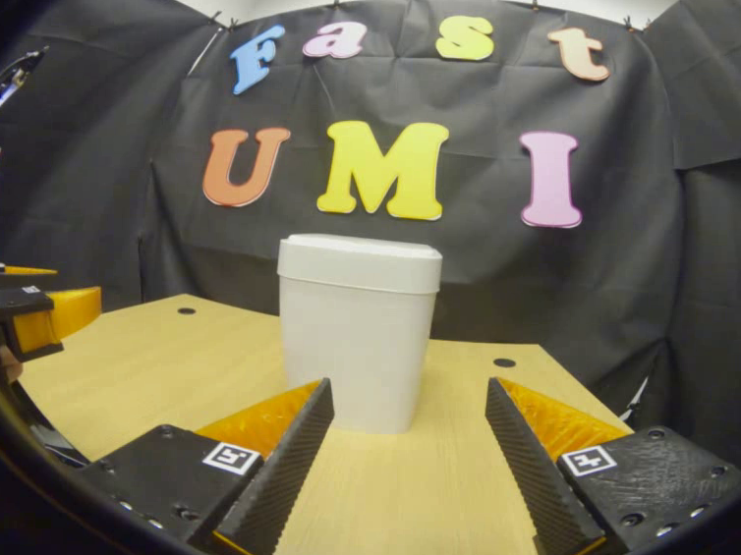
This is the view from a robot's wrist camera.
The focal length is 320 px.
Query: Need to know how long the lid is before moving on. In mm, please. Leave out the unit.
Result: 190
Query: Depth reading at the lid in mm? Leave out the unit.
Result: 341
